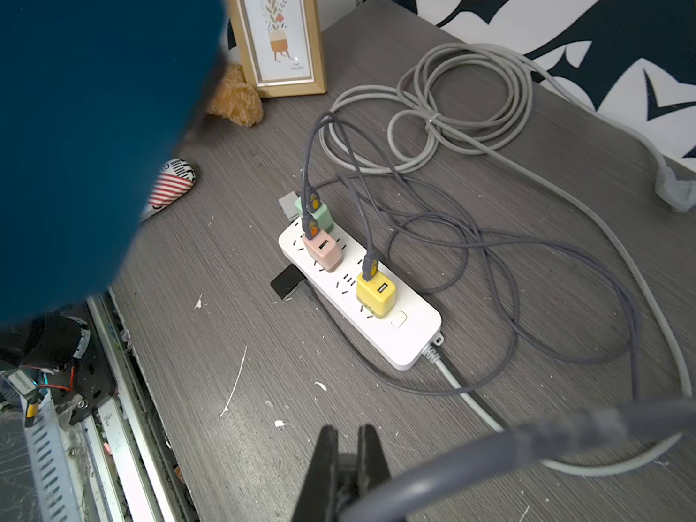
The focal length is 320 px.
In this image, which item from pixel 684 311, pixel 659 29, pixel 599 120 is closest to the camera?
pixel 684 311

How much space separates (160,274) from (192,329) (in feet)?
0.36

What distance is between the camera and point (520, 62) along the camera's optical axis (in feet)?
1.64

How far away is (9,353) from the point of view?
0.34 meters

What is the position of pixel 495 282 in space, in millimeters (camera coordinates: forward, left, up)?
(382, -179, -25)

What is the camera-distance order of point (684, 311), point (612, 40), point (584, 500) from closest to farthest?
point (584, 500) < point (684, 311) < point (612, 40)

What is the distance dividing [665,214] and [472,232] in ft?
0.75

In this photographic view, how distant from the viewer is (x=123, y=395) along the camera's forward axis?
0.40 metres

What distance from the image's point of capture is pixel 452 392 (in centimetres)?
33.7

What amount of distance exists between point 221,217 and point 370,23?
1.515 feet

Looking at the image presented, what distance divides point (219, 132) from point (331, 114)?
0.23 metres

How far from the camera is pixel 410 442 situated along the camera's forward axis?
33.3 cm

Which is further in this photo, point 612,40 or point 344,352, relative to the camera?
point 612,40

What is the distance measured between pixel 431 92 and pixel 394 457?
500mm

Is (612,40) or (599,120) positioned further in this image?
(599,120)

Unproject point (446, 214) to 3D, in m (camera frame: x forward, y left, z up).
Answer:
(0.423, -0.133, 0.059)

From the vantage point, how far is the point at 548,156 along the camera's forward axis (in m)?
0.44

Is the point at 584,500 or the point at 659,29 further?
the point at 659,29

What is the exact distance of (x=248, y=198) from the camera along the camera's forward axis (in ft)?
1.65

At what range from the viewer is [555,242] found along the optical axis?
385mm

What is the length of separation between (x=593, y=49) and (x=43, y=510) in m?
0.88

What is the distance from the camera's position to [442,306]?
0.38m

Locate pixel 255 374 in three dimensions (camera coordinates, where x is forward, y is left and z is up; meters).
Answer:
(0.391, 0.115, -0.131)
